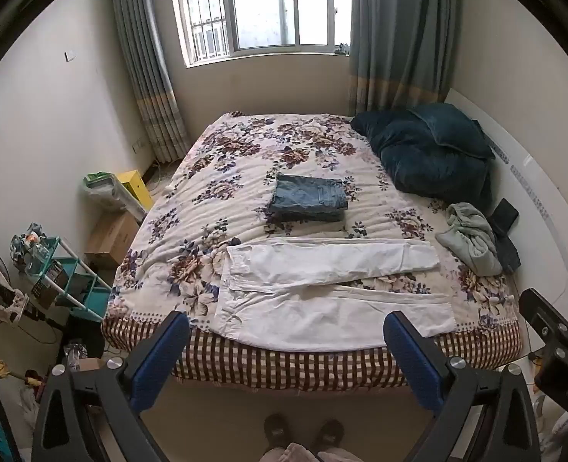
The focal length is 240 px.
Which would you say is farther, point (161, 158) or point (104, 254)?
point (161, 158)

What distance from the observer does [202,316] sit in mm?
630

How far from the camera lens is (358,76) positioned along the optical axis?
1290mm

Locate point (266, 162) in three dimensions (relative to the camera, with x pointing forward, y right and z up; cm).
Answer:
(110.4, -8.6, 33.0)

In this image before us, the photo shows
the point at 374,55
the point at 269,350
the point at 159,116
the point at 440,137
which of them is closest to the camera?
the point at 269,350

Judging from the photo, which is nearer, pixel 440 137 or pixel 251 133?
pixel 440 137

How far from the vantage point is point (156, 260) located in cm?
78.4

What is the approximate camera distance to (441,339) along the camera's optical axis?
528 mm

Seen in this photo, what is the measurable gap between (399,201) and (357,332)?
1.968 ft

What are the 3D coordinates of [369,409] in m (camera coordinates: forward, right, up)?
(0.718, 0.352, -0.731)

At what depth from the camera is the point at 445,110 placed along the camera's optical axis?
38.36 inches

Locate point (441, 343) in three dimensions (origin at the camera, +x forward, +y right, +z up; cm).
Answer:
(52.1, 46.7, -32.4)

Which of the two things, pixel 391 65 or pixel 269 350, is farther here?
pixel 391 65

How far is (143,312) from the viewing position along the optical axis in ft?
2.126

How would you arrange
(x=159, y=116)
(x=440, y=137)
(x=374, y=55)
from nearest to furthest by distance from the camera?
1. (x=440, y=137)
2. (x=374, y=55)
3. (x=159, y=116)

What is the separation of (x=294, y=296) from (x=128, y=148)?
6.049 ft

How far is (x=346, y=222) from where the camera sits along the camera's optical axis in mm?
840

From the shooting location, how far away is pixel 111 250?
3.680 feet

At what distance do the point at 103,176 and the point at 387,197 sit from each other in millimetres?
1576

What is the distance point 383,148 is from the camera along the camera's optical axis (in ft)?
3.420

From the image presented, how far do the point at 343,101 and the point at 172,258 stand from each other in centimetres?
154.7

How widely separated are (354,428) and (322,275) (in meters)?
0.683

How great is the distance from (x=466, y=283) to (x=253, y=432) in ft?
3.291
